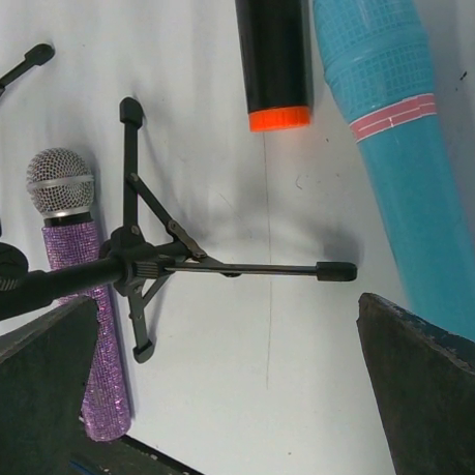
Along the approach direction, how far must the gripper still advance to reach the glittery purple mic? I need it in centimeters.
I'd say 14.3 centimetres.
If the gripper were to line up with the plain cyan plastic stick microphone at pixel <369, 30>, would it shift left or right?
Hmm, right.
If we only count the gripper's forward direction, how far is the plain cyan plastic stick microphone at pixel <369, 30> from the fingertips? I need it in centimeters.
Something like 10.2 centimetres.
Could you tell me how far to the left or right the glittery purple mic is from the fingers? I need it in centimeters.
About 12.2 centimetres to the left, I think.
